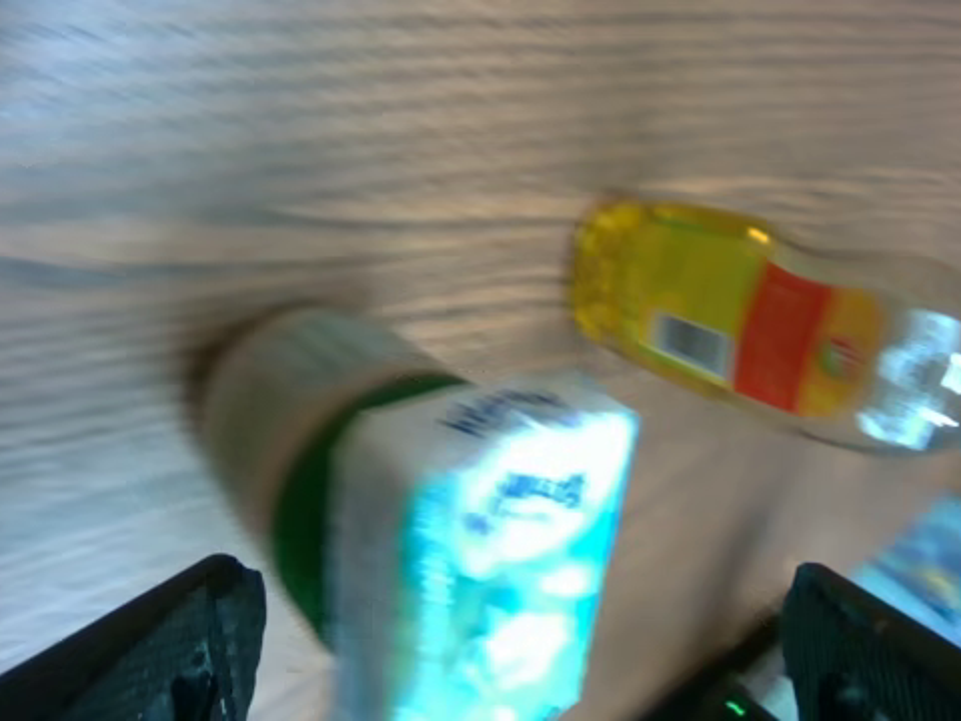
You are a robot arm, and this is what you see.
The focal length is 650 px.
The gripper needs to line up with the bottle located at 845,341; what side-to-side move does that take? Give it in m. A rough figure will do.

To be in line with the bottle located at 845,341, the fingertips should slide 0.09 m right.

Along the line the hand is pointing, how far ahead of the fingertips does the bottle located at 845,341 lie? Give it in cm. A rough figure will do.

The approach depth from the fingertips to the bottle located at 845,341 is about 9 cm.

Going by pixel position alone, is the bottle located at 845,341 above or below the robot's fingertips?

In the picture, the bottle located at 845,341 is above the robot's fingertips.

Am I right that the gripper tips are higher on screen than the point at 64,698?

Yes.

